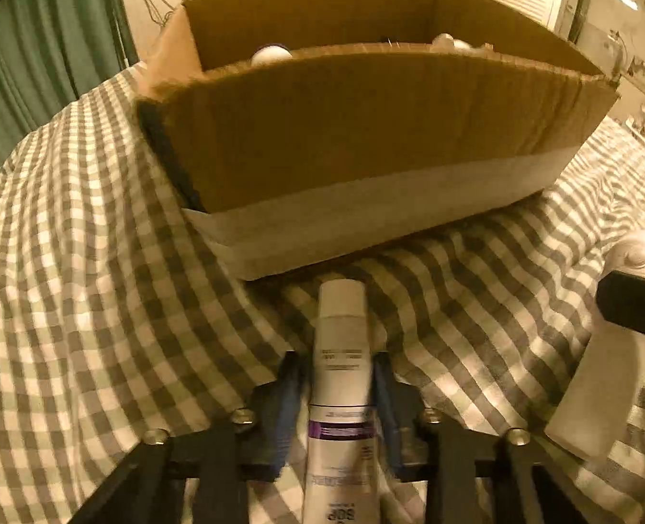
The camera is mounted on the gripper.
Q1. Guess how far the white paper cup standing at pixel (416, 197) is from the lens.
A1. I can't spot any white paper cup standing.

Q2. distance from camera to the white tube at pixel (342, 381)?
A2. It's about 10.4 centimetres away.

